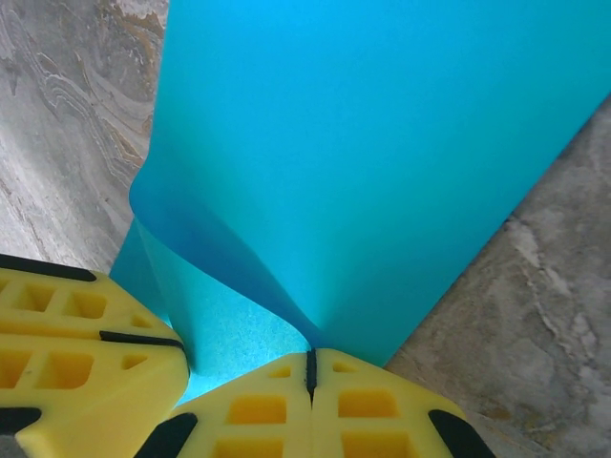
From the viewpoint of this photo, the surface at <147, 281> is 13.9 centimetres away.
Of the two, the surface at <234, 46> and the surface at <428, 77>, the one nearest the camera is the surface at <428, 77>.
In terms of distance to the camera, between the surface at <117, 274> and the surface at <331, 299> the larger belongs to the surface at <117, 274>.
The scene depth at the surface at <299, 148> is 8.4 centimetres.
